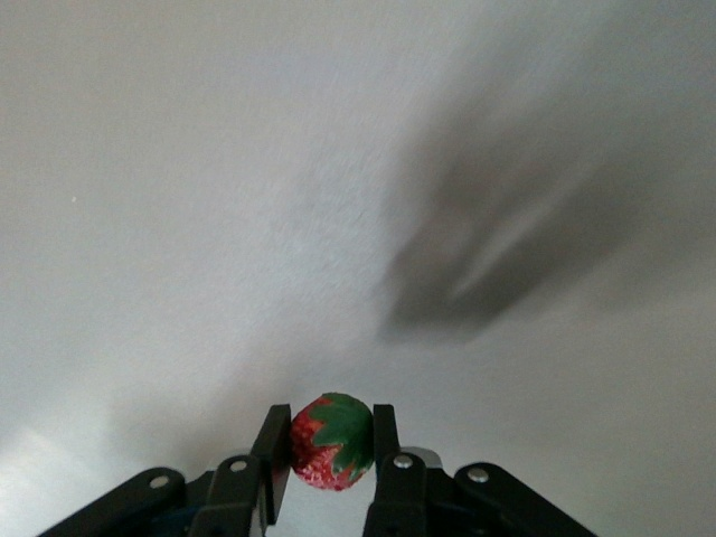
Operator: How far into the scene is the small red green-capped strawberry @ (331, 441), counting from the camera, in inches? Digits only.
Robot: 5.4
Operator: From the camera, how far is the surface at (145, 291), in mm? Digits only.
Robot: 227
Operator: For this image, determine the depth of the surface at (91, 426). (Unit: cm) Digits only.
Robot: 32.1
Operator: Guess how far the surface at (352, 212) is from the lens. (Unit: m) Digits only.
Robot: 0.166
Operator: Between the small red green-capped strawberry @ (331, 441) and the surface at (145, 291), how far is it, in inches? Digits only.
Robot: 5.7
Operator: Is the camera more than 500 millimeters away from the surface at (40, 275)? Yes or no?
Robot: No.
